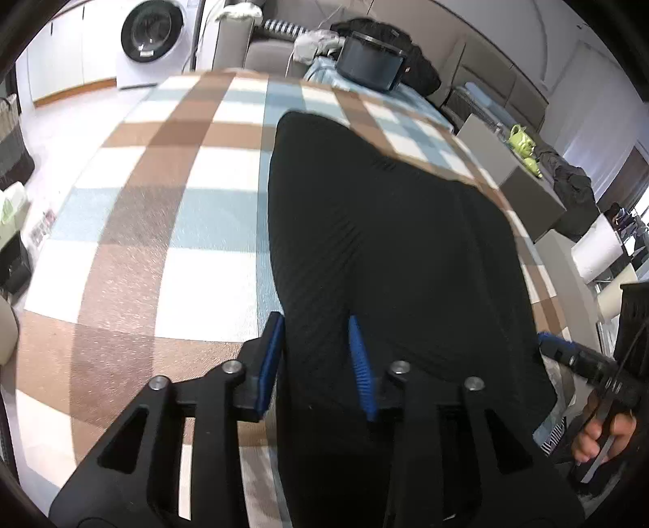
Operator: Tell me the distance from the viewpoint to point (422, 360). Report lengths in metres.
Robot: 0.157
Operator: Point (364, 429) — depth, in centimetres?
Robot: 11.2
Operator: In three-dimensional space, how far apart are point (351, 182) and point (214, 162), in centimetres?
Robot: 15.1
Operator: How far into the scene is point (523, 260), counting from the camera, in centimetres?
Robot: 33.2
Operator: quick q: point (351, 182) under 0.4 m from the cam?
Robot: yes
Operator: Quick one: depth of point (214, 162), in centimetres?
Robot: 24.8
